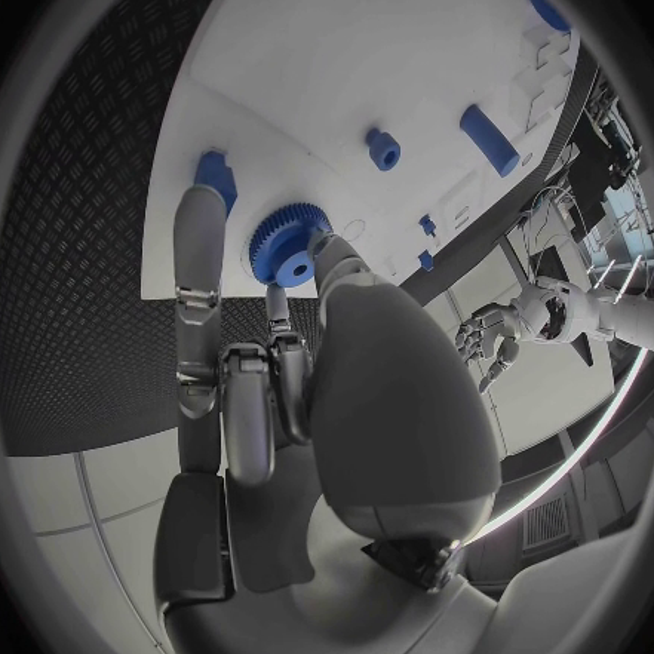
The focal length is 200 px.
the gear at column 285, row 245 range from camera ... 11.3 cm
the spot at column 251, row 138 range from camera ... 6.7 cm
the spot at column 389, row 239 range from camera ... 20.6 cm
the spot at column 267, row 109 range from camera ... 5.9 cm
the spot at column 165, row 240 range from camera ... 8.2 cm
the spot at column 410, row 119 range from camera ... 8.4 cm
